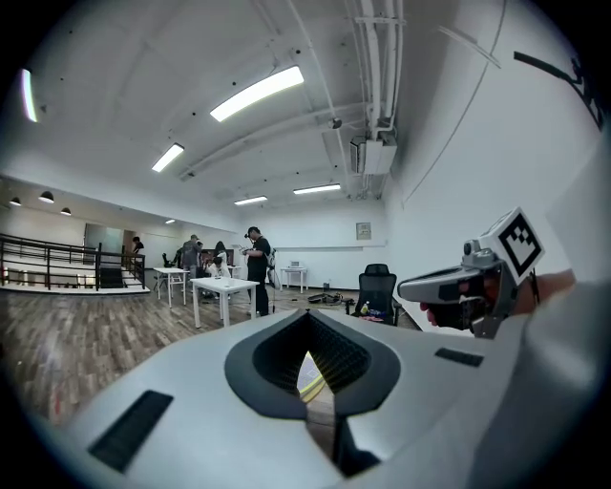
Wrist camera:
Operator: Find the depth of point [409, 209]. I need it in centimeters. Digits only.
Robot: 223.4
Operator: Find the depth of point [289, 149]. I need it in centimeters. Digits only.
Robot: 283.6
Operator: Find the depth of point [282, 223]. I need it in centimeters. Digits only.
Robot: 528.5
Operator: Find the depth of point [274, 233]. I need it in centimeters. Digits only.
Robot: 533.9
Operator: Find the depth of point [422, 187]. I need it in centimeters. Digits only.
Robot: 161.8
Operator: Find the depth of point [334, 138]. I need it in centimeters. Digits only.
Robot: 250.5
